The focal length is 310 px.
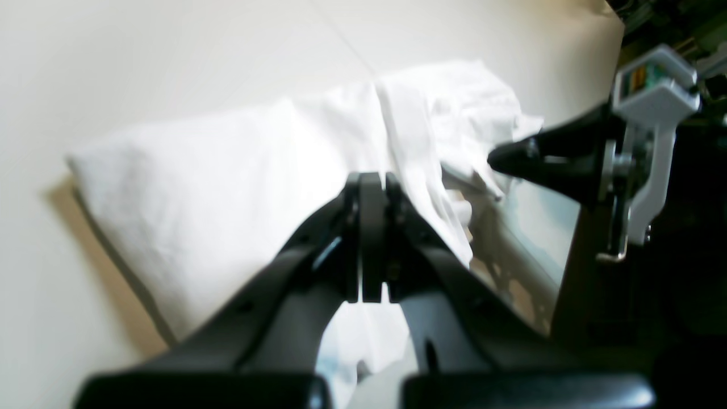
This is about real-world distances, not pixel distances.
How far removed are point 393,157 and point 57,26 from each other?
219 millimetres

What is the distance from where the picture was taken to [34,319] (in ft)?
0.420

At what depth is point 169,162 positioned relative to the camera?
0.171 metres

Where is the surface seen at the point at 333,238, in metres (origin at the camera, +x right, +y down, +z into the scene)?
(-0.010, 0.009, 0.090)

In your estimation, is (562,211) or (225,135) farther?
(562,211)

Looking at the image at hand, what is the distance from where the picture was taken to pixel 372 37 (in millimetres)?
297

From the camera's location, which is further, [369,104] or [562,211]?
[562,211]

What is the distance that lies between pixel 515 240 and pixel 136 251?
33.5 cm

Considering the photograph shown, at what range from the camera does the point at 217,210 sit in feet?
0.575

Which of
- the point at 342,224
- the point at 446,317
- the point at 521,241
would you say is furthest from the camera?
the point at 521,241

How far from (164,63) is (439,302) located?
21.8 cm

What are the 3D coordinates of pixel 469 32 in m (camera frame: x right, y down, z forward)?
(0.130, -0.228, 0.401)

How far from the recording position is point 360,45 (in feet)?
0.939

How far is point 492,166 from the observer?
0.930 feet

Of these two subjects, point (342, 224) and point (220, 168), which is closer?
point (342, 224)

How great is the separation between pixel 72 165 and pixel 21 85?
48 mm

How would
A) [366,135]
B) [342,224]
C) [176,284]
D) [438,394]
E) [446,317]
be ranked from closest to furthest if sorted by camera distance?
1. [438,394]
2. [446,317]
3. [342,224]
4. [176,284]
5. [366,135]

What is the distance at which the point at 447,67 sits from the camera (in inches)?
13.46

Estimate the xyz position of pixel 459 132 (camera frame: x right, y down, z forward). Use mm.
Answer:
(89, -75, 308)

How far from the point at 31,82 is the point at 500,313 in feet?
0.767

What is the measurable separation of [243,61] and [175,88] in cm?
5.3

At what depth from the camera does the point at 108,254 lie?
5.96 inches

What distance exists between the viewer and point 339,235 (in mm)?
92
